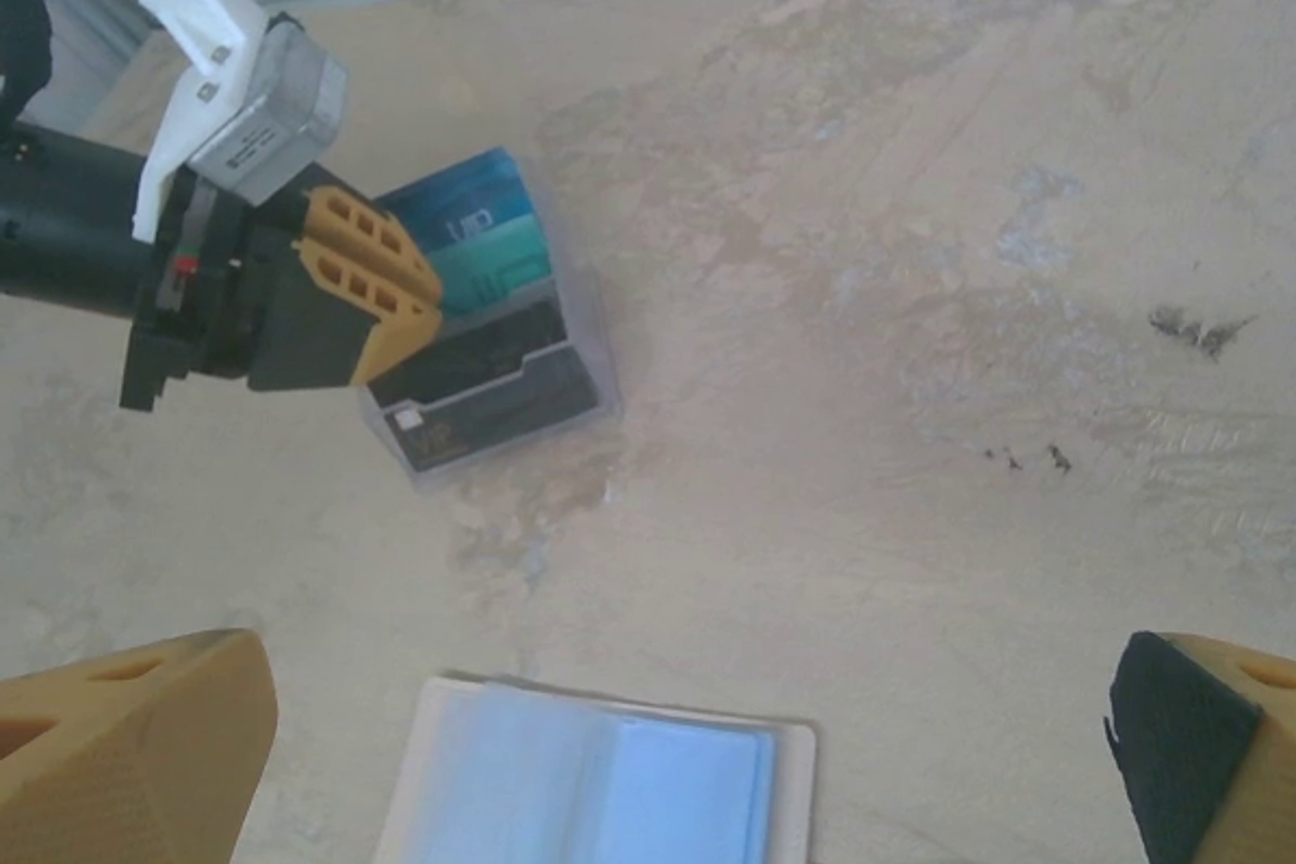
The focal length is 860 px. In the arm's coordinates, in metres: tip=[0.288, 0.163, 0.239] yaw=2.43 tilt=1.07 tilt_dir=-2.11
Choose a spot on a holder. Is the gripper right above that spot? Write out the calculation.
Holder: at (597, 804)
Where the gripper would land: (905, 832)
Offset right in the picture: about -0.107 m
Offset up in the picture: about 0.009 m
Picture right, in the arm's axes = (cos(yaw), sin(yaw)) = (cos(2.43), sin(2.43)) = (-0.757, 0.653)
Picture up, in the arm's axes = (-sin(yaw), cos(yaw)) = (-0.653, -0.757)
Move = offset right * picture right + offset up * picture up = -0.107 * (-0.757, 0.653) + 0.009 * (-0.653, -0.757) = (0.075, -0.077) m
Target = tip + move = (0.288, 0.163) + (0.075, -0.077) = (0.363, 0.086) m
Distance to move = sqrt(0.075^2 + (-0.077)^2) = 0.107 m
Lined up (within 0.02 m)? 0.107 >= 0.02, so no
